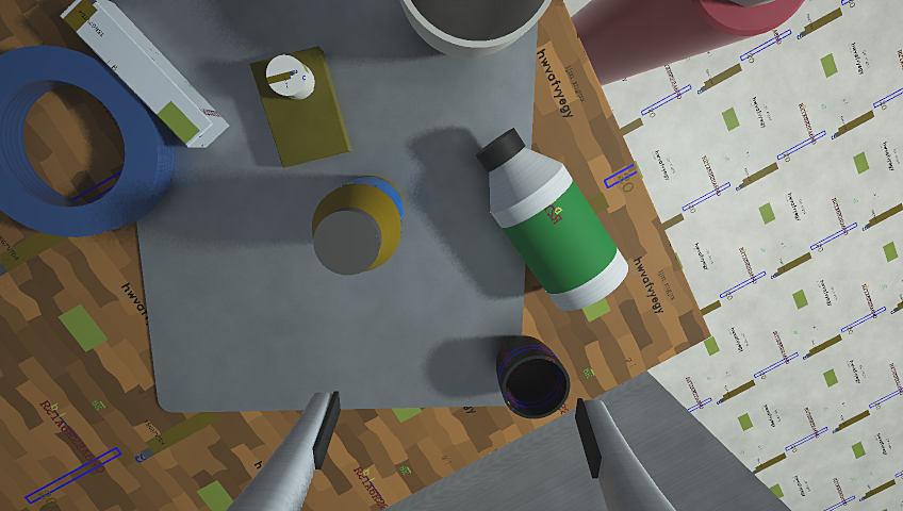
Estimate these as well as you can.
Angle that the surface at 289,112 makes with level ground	0 deg
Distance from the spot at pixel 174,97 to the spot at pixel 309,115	3.1 inches
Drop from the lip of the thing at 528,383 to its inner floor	1.4 inches
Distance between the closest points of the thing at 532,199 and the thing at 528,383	1.2 inches
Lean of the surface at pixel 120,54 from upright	90 deg
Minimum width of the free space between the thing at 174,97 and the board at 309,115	1.2 inches
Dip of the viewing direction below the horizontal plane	77 deg
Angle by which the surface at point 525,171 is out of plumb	56 deg
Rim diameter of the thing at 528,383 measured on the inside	1.7 inches
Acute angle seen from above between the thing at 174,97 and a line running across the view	49 deg
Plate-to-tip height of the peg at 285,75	1.1 inches
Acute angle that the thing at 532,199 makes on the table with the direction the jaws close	53 deg
